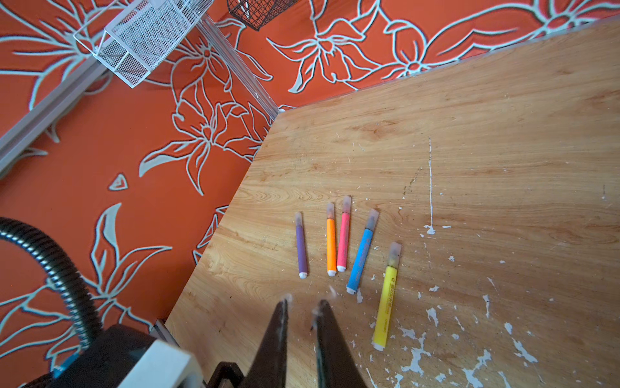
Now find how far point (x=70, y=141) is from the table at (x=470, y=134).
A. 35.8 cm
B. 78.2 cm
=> B.
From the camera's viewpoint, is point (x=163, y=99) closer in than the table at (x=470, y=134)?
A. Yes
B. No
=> B.
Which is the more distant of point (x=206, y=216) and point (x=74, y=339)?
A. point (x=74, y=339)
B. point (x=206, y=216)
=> B.
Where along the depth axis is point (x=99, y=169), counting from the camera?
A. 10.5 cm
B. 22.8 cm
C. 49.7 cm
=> C.
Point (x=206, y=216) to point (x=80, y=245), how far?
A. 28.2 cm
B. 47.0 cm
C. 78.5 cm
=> A.
